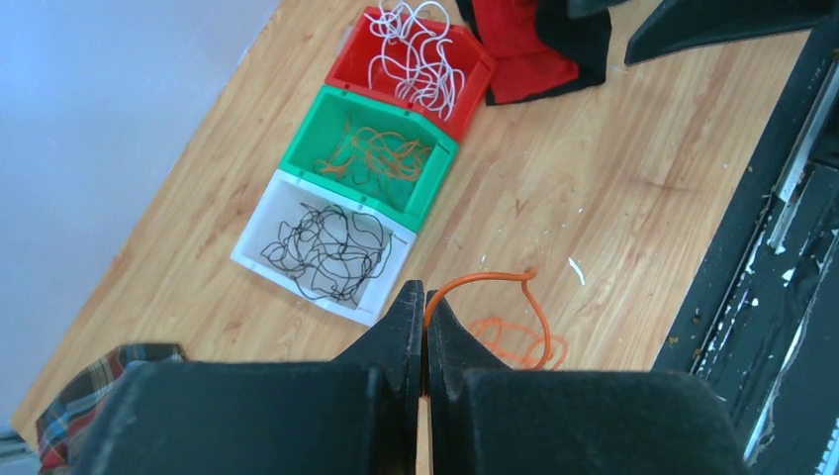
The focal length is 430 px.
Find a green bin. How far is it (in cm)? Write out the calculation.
Pixel: (368, 153)
Endpoints: (303, 119), (441, 184)
Size in the image = sqrt((441 - 303)**2 + (184 - 119)**2) = 153 px
Physical size ~ 18.5 cm
Depth = focal length * physical size / size in the image = 430 * 18.5 / 153 = 52.0 cm
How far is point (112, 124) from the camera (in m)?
0.552
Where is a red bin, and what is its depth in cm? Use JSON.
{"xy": [477, 99], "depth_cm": 52.9}
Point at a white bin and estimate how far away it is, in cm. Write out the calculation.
Pixel: (264, 220)
Endpoints: (253, 211), (395, 282)
Size in the image = sqrt((395 - 253)**2 + (282 - 211)**2) = 159 px
Physical size ~ 18.8 cm
Depth = focal length * physical size / size in the image = 430 * 18.8 / 159 = 50.8 cm
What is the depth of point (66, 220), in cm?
55.5
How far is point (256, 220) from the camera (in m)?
0.504
